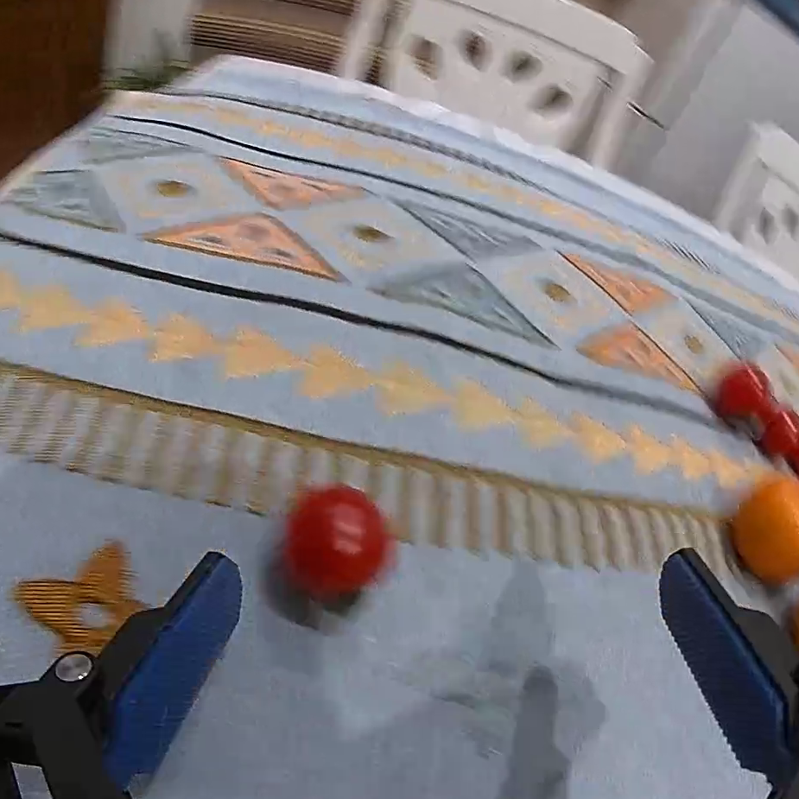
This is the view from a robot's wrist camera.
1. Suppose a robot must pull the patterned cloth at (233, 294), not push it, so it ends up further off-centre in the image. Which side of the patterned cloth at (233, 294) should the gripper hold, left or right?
Left.
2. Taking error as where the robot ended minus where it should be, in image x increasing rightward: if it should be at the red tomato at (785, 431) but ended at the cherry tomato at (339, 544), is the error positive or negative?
Negative.
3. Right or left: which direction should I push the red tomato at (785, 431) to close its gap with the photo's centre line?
Left.
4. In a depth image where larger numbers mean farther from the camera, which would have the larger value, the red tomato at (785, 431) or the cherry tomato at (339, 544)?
The red tomato.
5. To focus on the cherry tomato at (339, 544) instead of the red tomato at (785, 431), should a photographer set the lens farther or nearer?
Nearer.
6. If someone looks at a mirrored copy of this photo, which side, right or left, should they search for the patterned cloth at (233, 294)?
Right.
